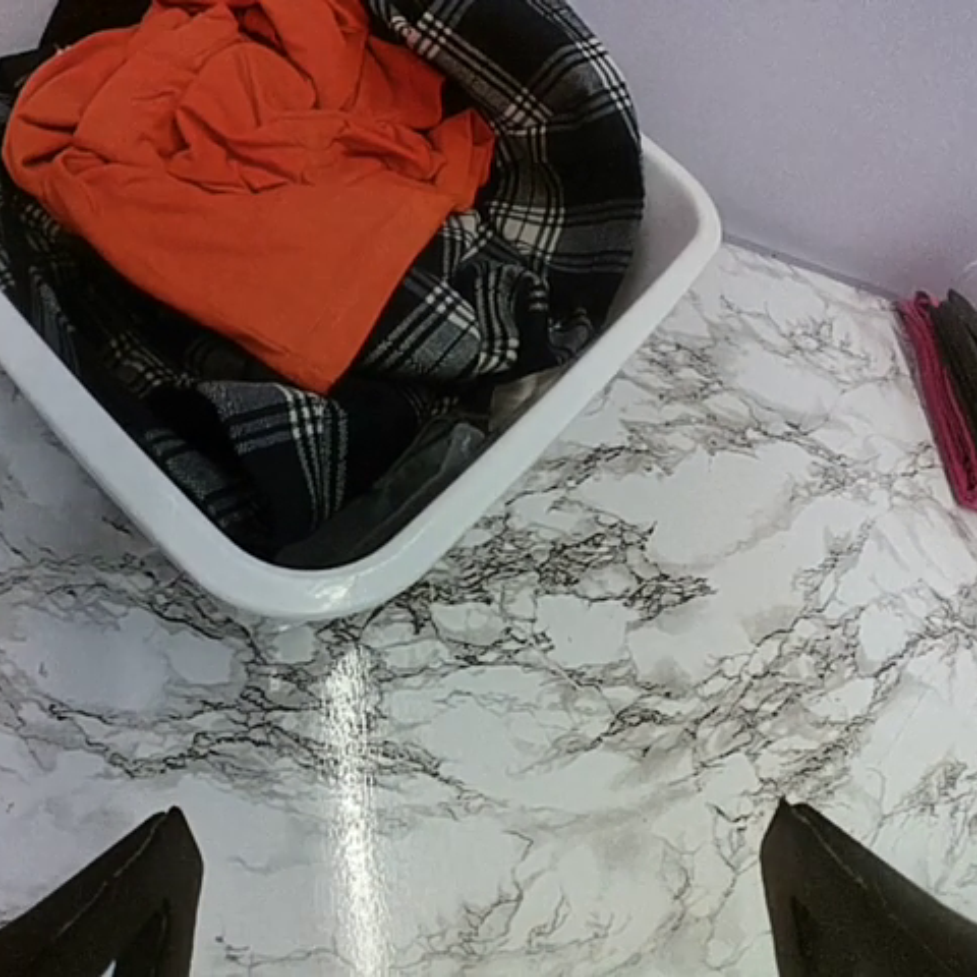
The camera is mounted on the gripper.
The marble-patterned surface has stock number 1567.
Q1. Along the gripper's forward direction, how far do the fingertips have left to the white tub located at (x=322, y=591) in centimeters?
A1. 7.2

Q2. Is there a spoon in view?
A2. No, there is no spoon in view.

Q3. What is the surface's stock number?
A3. 1567

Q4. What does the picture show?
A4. A white tub holding an orange cloth and black-and-white plaid fabric sits on a marble-patterned surface, with dark gripper fingers at the bottom edge and folded pink and dark cloth at the right.

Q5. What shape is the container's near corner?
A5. It is a rounded corner.

